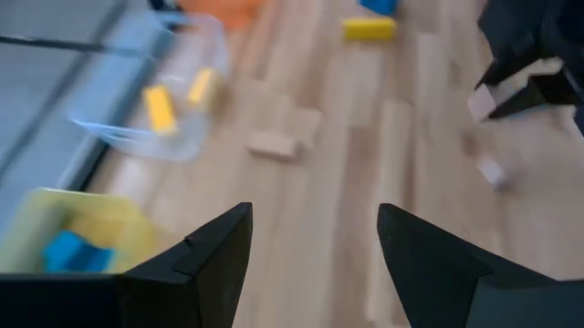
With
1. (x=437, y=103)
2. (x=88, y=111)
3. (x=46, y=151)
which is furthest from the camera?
(x=46, y=151)

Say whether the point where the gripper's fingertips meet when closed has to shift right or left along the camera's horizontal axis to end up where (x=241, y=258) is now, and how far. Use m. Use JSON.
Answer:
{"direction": "left", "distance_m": 0.026}

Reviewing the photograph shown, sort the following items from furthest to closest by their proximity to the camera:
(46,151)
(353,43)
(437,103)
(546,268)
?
1. (46,151)
2. (353,43)
3. (437,103)
4. (546,268)

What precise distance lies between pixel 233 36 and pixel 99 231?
1.174 ft

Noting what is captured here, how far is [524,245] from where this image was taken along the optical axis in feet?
1.01

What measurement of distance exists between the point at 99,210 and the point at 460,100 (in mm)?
482

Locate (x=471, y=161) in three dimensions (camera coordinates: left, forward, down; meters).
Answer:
(-0.217, 0.358, -0.006)

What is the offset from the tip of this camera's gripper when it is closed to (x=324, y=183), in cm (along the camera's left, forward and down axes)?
(-2.7, 25.0, 0.2)

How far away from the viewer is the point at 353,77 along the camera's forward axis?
43.5 cm

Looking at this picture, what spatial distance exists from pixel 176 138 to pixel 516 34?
0.36 meters

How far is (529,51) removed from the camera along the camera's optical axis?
24.5 centimetres

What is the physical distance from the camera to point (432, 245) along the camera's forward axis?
0.07m

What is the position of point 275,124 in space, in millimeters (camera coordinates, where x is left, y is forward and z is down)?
(26, 406, -58)

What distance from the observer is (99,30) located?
1.90 m

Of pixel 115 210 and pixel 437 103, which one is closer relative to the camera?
pixel 115 210

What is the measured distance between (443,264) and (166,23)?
1.776 ft

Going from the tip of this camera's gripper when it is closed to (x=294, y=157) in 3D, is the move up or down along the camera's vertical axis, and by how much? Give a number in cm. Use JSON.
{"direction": "up", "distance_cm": 3.1}

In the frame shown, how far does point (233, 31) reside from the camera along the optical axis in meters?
0.51

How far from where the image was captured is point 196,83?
45.2 centimetres

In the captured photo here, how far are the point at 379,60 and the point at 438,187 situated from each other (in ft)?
0.71

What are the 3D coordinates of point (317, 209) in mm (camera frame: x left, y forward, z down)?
(-27, 345, 50)

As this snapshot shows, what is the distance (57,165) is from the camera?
4.658 ft

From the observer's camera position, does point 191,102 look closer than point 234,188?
No

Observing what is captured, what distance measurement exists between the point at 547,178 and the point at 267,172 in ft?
1.08

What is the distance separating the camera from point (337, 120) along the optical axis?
40.2 cm

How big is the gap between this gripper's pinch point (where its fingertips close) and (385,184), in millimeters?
263
